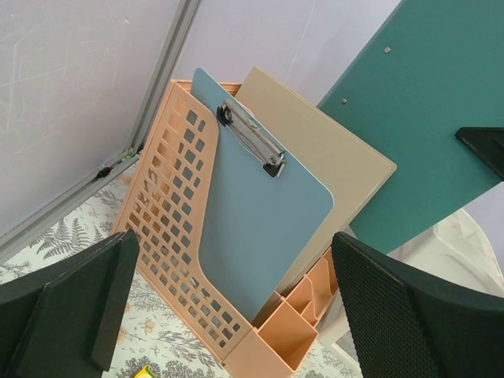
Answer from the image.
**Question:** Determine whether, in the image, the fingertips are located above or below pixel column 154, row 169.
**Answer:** below

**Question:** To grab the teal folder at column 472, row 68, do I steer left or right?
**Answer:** right

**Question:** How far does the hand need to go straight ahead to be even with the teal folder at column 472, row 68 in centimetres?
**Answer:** 26.1

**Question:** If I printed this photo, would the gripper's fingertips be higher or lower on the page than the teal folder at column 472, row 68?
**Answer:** lower

